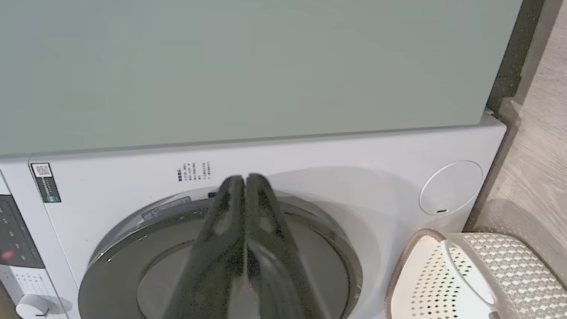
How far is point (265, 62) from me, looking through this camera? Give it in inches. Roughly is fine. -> roughly 17 inches
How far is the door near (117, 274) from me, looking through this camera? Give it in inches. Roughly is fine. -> roughly 21 inches
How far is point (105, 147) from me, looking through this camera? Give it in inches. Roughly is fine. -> roughly 17 inches
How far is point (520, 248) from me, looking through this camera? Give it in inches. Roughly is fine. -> roughly 23 inches
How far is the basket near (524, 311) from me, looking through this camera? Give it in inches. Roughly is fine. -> roughly 19 inches
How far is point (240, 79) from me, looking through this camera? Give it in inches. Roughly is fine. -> roughly 17 inches
